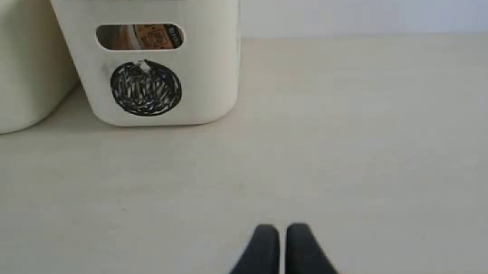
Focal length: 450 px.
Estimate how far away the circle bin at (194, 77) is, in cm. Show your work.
Real size ≈ 16.2 cm
Opposite edges: (63, 32), (239, 32)
Size in pixels = 239 - 63 = 176 px
Distance from the camera = focal length · real size / size in pixels = 450 · 16.2 / 176 = 41.4 cm
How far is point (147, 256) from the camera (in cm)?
33.9
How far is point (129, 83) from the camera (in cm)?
43.8
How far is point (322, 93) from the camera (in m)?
0.54
